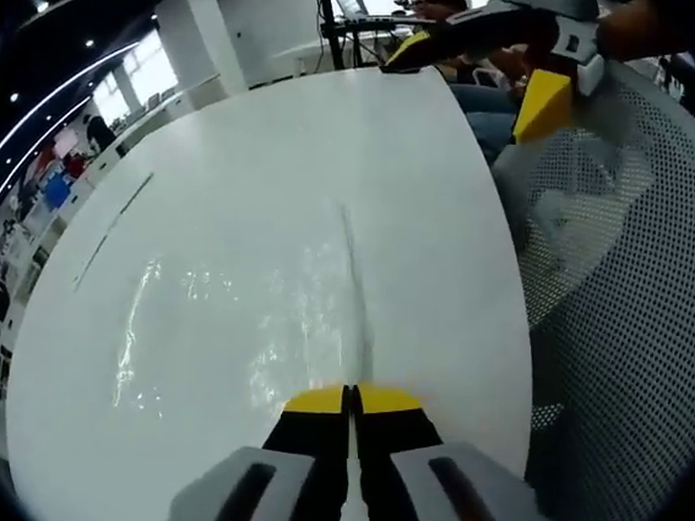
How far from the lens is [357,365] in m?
0.139

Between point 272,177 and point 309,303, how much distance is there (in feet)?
0.560

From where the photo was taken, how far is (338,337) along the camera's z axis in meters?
0.151

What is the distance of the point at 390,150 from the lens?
0.265 meters

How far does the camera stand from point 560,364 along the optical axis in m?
0.113

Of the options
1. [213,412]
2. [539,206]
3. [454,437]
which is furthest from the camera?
[539,206]

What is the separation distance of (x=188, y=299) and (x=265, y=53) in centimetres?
473.0

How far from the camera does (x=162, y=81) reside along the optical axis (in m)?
2.829

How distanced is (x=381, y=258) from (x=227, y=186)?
21.9 cm

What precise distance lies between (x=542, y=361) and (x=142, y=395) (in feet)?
0.977

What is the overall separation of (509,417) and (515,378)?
0.90 inches

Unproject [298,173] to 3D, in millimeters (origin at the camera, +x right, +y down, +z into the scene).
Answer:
(-53, -94, 268)

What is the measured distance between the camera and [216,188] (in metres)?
0.292

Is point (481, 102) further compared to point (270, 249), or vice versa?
point (481, 102)

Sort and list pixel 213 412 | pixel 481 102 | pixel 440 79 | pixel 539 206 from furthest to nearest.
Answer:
pixel 481 102 > pixel 440 79 > pixel 539 206 > pixel 213 412

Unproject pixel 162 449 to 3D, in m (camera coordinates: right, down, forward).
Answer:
(-0.134, 0.135, 0.114)

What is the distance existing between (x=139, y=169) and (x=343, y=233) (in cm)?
65.4

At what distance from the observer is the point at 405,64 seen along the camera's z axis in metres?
0.164

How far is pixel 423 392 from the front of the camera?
0.122 meters

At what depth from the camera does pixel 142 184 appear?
15.79 inches

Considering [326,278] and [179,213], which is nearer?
[326,278]

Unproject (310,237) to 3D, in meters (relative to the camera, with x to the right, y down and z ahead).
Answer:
(-0.029, -0.018, 0.205)

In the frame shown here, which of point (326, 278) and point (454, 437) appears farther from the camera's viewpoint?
point (326, 278)
